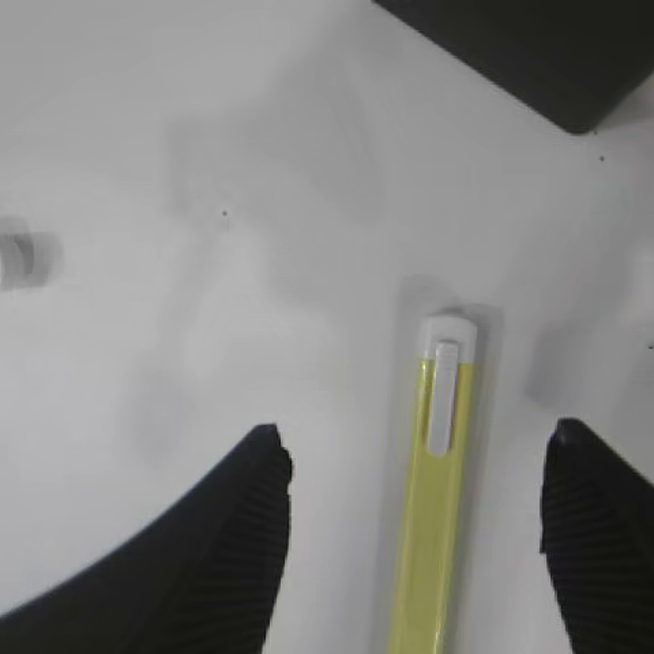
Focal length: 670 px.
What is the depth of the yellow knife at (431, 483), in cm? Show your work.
True span ≈ 1.5 cm
Opposite edges: (405, 481), (462, 487)
Span in the image = √((462 − 405)² + (487 − 481)²) = 57 px
Distance = focal length × true span ÷ span in the image = 670 × 1.5 ÷ 57 = 17.6 cm
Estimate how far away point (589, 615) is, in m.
0.095
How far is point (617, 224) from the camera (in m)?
0.184
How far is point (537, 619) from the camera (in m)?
0.191
